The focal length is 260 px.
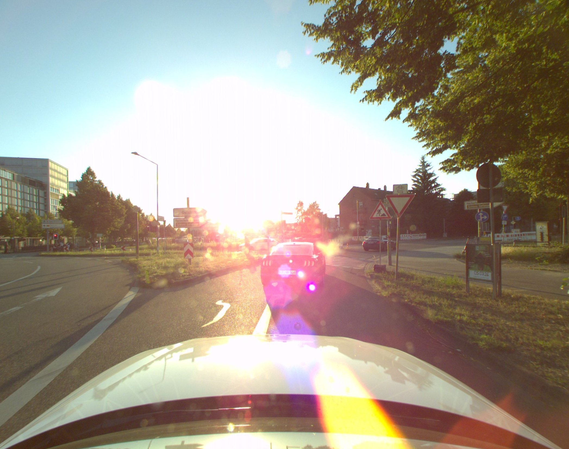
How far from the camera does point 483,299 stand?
6.36 m

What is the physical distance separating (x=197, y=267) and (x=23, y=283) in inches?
257

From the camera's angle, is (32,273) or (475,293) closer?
(475,293)

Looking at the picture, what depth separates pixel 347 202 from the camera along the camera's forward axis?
67711mm

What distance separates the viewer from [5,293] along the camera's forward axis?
7529 mm

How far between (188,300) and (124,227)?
6082 centimetres

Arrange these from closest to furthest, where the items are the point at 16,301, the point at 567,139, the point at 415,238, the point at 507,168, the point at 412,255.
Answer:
the point at 567,139
the point at 16,301
the point at 507,168
the point at 412,255
the point at 415,238

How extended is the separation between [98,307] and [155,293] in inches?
72.1

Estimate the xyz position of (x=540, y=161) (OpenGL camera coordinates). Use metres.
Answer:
(10.73, 2.58, -12.07)

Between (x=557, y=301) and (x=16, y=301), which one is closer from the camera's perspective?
(x=557, y=301)

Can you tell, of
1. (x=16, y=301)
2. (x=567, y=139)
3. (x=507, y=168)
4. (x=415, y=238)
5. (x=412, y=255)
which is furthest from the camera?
(x=415, y=238)

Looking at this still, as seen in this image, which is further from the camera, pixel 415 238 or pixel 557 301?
pixel 415 238

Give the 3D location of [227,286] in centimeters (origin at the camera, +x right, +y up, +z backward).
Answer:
(-195, -204, -859)

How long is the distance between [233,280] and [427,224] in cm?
6084

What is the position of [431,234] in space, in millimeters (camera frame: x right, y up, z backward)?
(31812, -2340, -60067)

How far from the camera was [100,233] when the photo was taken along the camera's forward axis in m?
44.0

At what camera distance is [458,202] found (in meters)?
79.6

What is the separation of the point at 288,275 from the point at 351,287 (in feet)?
7.65

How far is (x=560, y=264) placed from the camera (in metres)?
12.0

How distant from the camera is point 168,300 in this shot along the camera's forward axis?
21.8 feet

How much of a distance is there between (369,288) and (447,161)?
398cm

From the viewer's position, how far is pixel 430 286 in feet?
25.5

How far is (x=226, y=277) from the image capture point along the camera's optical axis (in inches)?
413
